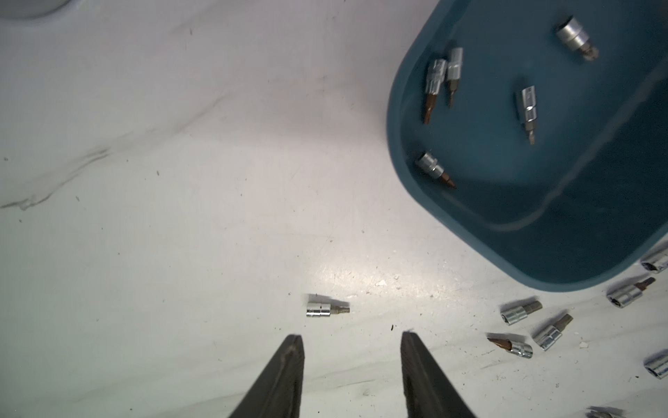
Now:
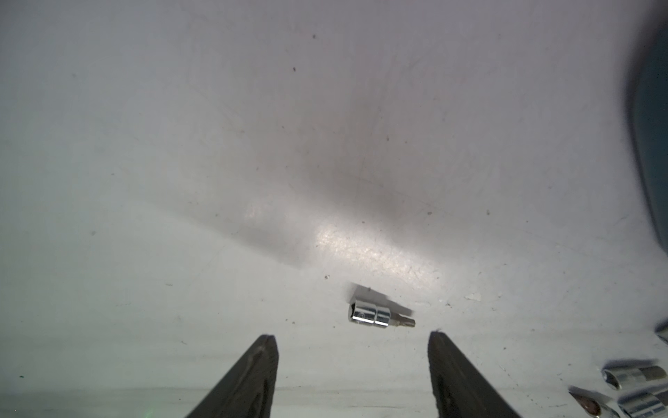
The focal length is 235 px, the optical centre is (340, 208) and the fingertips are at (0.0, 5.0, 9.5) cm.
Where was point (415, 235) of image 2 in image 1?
[329, 255]
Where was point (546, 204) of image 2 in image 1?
[392, 218]
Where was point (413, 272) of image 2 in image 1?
[337, 277]
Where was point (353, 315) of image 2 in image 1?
[306, 312]
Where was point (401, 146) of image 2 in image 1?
[302, 212]
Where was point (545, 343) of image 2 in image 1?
[446, 303]
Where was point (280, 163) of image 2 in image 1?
[246, 237]
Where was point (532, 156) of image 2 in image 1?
[370, 197]
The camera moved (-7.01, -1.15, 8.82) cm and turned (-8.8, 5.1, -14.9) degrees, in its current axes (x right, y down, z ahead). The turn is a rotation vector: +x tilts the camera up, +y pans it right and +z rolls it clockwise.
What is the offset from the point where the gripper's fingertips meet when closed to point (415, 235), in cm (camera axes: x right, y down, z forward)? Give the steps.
Match in image 1: (329, 255)
Lens distortion: small
Without the rotation = (329, 255) rotated by (8.8, -5.1, 14.9) degrees = (301, 212)
Disparity in x = 301 - 415 = -114 px
Pixels from centre = 301 - 340 = -39 px
Depth = (focal length * move right - pixels from centre * move ahead) / disparity = (235 * (-7.01) - (-39) * 8.82) / (-114) = (-1647.35 - (-343.98)) / (-114) = -1303.37 / (-114) = 11.4 cm
Right of the camera = (x - centre x) * depth / focal length = (415 - 340) * 11.4 / 235 = 3.6 cm
Down from the camera = (y - centre y) * depth / focal length = (235 - 208) * 11.4 / 235 = 1.3 cm
From the fingertips = (right, down, depth) - fingertips = (3.6, 1.3, 11.4) - (0.0, 5.0, 9.5) = (3.6, -3.7, 1.9) cm
Between the fingers? no
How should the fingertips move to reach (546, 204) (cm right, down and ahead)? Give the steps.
Match in image 1: (392, 218)
Lens distortion: small
Without the rotation = (392, 218) rotated by (8.8, -5.1, 14.9) degrees = (371, 193)
Disparity in x = 371 - 546 = -175 px
Pixels from centre = 371 - 340 = 31 px
Depth = (focal length * move right - pixels from centre * move ahead) / disparity = (235 * (-7.01) - 31 * 8.82) / (-175) = (-1647.35 - 273.42) / (-175) = -1920.77 / (-175) = 11.0 cm
Right of the camera = (x - centre x) * depth / focal length = (546 - 340) * 11.0 / 235 = 9.6 cm
Down from the camera = (y - centre y) * depth / focal length = (204 - 208) * 11.0 / 235 = -0.2 cm
From the fingertips = (right, down, depth) - fingertips = (9.6, -0.2, 11.0) - (0.0, 5.0, 9.5) = (9.6, -5.2, 1.5) cm
Between the fingers? no
